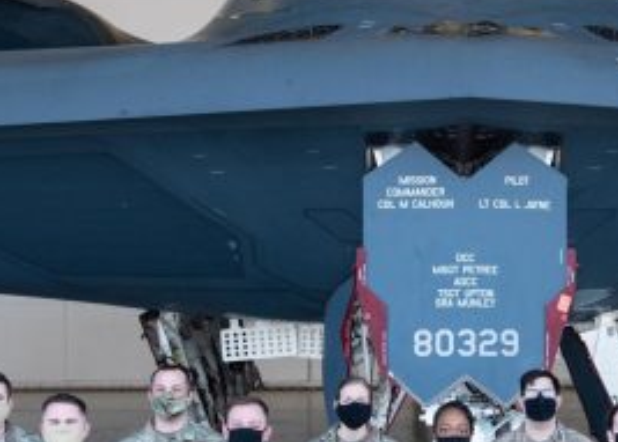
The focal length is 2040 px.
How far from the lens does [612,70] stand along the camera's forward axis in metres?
8.76

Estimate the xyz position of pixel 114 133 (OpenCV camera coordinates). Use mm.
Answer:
(-875, -395, 9368)

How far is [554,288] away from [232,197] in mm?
2150

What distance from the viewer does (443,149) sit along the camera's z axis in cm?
894

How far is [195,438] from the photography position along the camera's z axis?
7.79 metres

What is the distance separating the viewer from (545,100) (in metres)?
8.43

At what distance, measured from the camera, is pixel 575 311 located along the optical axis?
13.1 metres

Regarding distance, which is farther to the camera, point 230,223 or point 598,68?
point 230,223

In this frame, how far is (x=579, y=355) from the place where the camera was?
40.0 feet

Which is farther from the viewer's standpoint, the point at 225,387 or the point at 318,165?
the point at 225,387

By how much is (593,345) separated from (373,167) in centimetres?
525

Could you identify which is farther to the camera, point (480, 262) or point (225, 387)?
point (225, 387)

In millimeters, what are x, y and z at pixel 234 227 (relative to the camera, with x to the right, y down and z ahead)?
(-381, 37, 10617)

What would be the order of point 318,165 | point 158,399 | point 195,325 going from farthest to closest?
point 195,325 > point 318,165 > point 158,399

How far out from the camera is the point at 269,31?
10498 mm

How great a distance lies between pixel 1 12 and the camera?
1267cm

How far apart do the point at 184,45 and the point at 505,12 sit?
1.68m

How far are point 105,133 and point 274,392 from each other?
633 inches

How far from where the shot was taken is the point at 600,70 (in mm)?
8728

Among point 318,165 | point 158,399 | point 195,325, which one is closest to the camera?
point 158,399

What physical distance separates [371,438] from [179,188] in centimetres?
269

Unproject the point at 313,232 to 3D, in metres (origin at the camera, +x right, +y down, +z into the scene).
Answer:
(0.02, 0.06, 10.49)

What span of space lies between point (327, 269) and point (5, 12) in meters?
2.91
